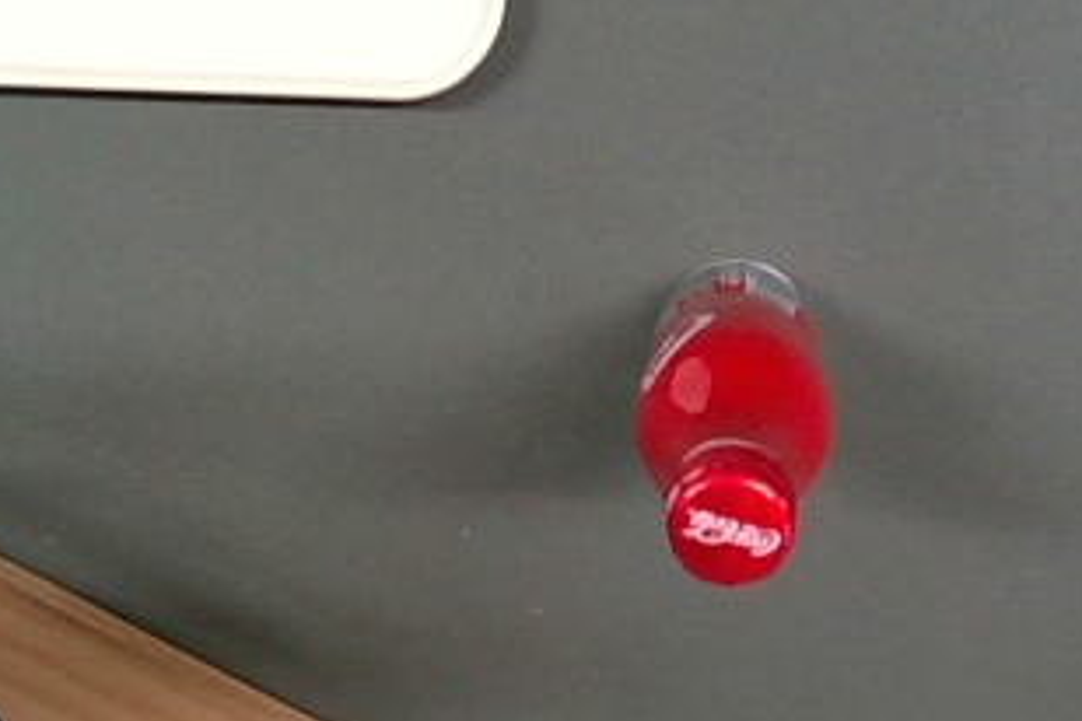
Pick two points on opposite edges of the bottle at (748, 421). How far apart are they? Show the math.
Real size ≈ 5.0 cm
Opposite edges: (639, 421), (831, 421)
Size in the image = 831 − 639 = 192 px
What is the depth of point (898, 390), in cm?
46.2
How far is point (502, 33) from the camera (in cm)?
41.9
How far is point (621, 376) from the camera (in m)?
0.458
